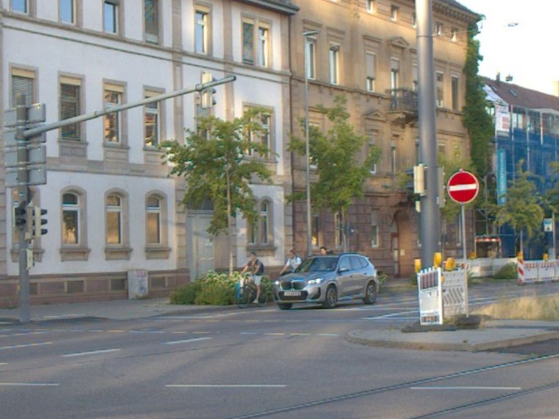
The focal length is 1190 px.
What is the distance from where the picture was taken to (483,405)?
11724 millimetres

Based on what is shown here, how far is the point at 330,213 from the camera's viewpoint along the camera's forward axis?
187 feet

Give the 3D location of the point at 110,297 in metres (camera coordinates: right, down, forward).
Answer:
(-6.13, 3.07, 42.94)

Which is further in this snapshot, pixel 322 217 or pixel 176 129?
pixel 322 217

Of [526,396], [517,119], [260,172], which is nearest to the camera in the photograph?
[526,396]

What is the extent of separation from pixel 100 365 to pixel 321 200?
32.9 m

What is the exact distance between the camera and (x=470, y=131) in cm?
7190

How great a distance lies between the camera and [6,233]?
3824 cm

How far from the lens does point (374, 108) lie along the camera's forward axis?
6145 centimetres

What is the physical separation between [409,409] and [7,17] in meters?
30.2

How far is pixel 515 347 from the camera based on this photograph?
18.3 meters

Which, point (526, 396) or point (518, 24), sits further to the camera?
point (518, 24)

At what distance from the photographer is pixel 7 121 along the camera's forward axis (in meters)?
34.4

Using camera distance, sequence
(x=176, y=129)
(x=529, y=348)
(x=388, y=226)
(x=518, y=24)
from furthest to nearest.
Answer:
(x=388, y=226), (x=176, y=129), (x=518, y=24), (x=529, y=348)

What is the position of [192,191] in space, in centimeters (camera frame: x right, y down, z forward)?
(-311, -60, 4259)

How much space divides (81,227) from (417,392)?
100ft

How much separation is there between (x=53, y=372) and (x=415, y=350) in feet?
18.0

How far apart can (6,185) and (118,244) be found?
6.68 meters

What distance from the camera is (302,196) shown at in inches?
1981

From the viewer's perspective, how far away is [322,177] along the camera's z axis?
50.2m

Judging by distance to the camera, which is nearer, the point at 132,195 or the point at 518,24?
the point at 518,24

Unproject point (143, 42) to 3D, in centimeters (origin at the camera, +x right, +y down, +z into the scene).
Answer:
(-522, -610, 4541)

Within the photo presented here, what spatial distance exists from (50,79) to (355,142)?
14.8m
